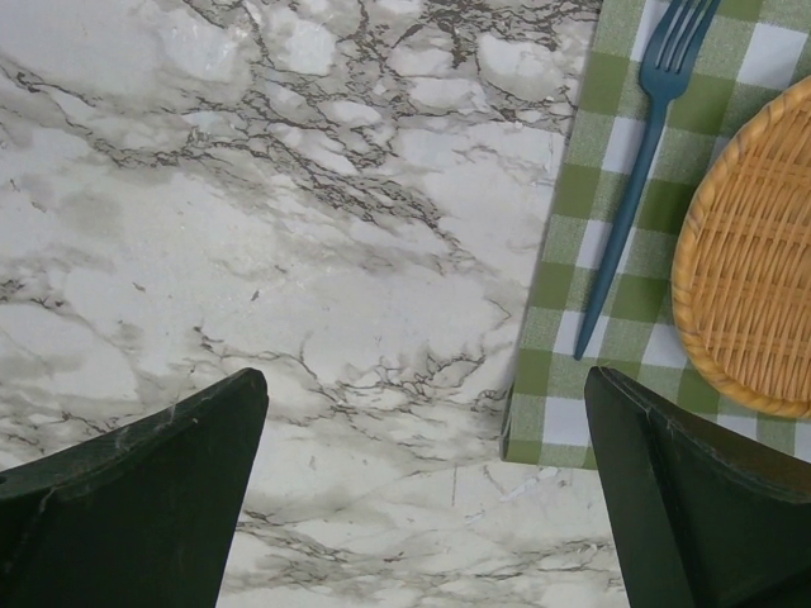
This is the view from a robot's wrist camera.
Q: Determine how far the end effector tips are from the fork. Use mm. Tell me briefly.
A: The gap is 188 mm.
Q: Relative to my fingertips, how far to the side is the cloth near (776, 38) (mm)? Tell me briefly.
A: For the cloth: 149 mm to the right.
